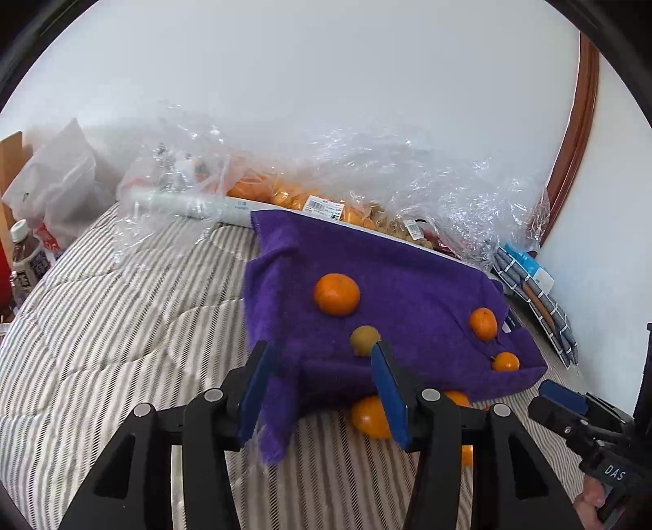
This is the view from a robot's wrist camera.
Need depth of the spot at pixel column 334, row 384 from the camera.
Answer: Approximately 13.8 cm.
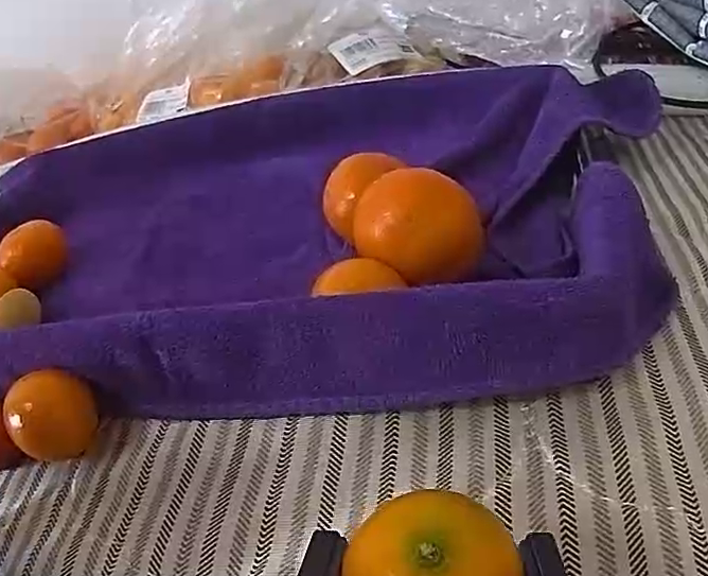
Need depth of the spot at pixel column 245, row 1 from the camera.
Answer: Approximately 46.9 cm.
